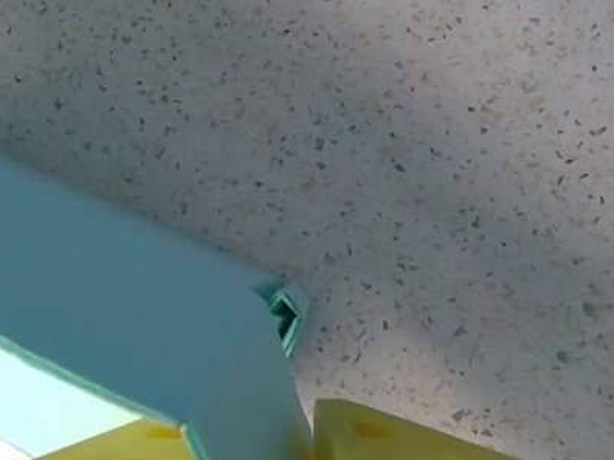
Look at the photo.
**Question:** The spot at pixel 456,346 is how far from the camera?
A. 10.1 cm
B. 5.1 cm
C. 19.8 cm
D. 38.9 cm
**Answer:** C

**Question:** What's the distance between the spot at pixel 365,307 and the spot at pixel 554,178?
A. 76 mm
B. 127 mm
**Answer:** A

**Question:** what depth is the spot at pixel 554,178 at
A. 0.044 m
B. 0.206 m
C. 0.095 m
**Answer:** B

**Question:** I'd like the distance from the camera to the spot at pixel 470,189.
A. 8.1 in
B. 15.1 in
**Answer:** A

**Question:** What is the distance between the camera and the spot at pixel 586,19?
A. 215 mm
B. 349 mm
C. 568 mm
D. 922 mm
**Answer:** A

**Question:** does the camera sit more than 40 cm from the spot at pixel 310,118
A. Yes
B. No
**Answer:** B

